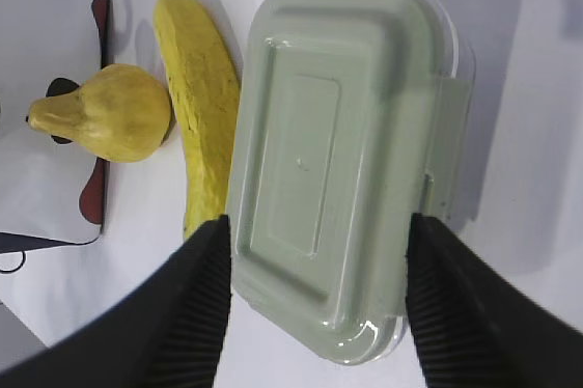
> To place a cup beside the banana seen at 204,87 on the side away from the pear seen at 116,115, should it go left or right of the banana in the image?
Right
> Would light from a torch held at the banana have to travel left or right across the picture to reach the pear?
Left
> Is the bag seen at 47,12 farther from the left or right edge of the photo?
Right
